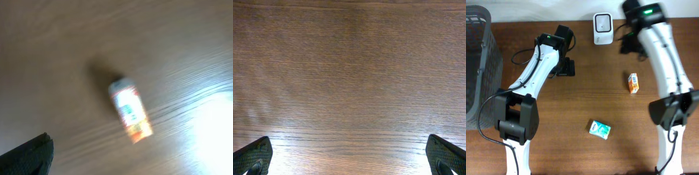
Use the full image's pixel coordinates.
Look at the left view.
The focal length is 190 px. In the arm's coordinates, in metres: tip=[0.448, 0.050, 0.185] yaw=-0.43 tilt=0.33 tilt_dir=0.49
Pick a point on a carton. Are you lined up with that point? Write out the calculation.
Carton: at (129, 112)
Where the gripper would land: (118, 76)
Offset right in the picture ≈ 0.008 m
Offset up in the picture ≈ -0.035 m
Picture right, in the arm's axes = (cos(yaw), sin(yaw)) = (cos(-0.43), sin(-0.43)) = (0.909, -0.417)
Picture up, in the arm's axes = (-sin(yaw), cos(yaw)) = (0.417, 0.909)
Move = offset right × picture right + offset up × picture up = 0.008 × (0.909, -0.417) + (-0.035) × (0.417, 0.909) = (-0.007, -0.035) m
Goal = tip + move = (0.448, 0.050) + (-0.007, -0.035) = (0.441, 0.015) m
Distance to move = √((-0.007)² + (-0.035)²) = 0.036 m
Lined up (within 0.02 m)? 0.036 ≥ 0.02, so no
